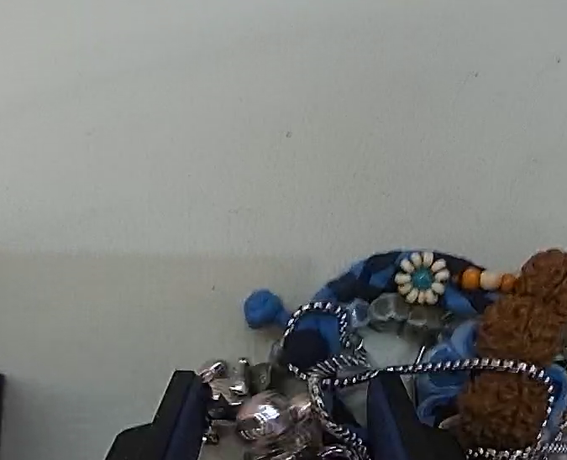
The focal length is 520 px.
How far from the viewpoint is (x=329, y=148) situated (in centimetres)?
15.4

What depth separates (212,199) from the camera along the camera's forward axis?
0.148 metres

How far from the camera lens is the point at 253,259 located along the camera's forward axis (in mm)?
142

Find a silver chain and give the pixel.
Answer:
(347,457)

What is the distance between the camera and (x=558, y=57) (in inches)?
6.64

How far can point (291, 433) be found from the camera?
0.387 ft

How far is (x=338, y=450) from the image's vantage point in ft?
0.379

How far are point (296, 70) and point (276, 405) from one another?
10.5cm

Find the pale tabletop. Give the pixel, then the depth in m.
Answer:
[238, 71], 0.164 m

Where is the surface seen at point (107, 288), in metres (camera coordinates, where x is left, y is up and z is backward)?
(0.049, -0.016, -0.138)

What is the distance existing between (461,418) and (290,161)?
8.7cm

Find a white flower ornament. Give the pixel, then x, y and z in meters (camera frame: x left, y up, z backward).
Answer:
(420, 277), at (-0.036, -0.012, -0.132)

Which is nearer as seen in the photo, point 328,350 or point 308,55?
point 328,350

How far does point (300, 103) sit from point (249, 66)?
0.022 metres

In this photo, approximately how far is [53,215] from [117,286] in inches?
1.25

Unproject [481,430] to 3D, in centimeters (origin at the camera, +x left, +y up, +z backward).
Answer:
(-4.3, -4.3, -10.0)

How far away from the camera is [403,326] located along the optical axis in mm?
134

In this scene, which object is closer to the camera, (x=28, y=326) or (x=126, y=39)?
(x=28, y=326)

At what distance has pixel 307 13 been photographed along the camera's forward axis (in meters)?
0.173

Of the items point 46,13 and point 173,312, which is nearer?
point 173,312
